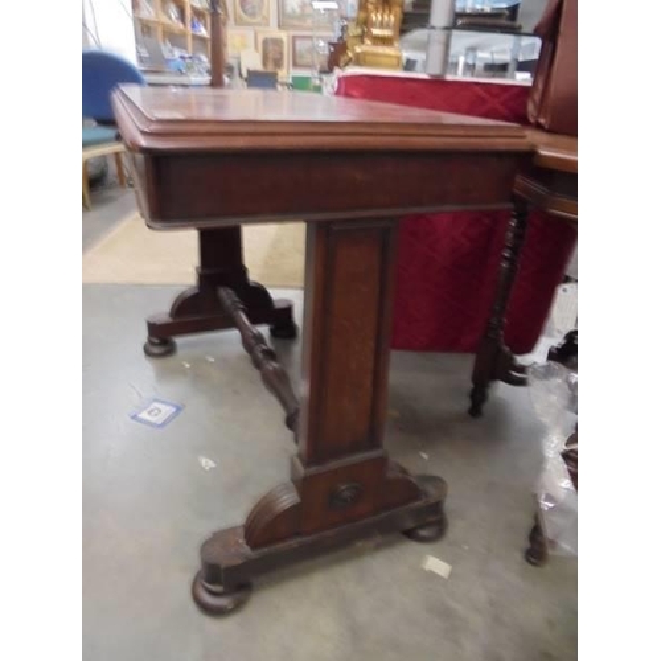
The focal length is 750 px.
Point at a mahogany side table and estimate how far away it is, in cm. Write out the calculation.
Pixel: (340, 284)
Edge pixels: (308, 94), (324, 550)
Apparent size = √((324 - 308)² + (550 - 94)²) = 456 px
True size ≈ 66.3 cm
Depth = focal length · true size / apparent size = 750 · 66.3 / 456 = 109.0 cm
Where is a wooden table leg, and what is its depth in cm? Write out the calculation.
Pixel: (331, 430)
Edge pixels: (233, 610), (384, 221)
Apparent size = √((384 - 233)² + (610 - 221)²) = 417 px
True size ≈ 68.2 cm
Depth = focal length · true size / apparent size = 750 · 68.2 / 417 = 122.7 cm
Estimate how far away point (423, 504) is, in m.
1.354
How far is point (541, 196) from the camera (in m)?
1.148
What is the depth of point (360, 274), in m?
1.127
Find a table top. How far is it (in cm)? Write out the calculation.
Pixel: (295, 124)
Edge pixels: (116, 113), (525, 136)
Apparent size = √((525 - 116)² + (136 - 113)²) = 410 px
True size ≈ 53.8 cm
Depth = focal length · true size / apparent size = 750 · 53.8 / 410 = 98.4 cm
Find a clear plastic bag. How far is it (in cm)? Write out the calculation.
Pixel: (554, 468)
Edge pixels: (551, 362), (561, 554)
Apparent size = √((561 - 551)² + (554 - 362)²) = 192 px
True size ≈ 36.6 cm
Depth = focal length · true size / apparent size = 750 · 36.6 / 192 = 143.0 cm
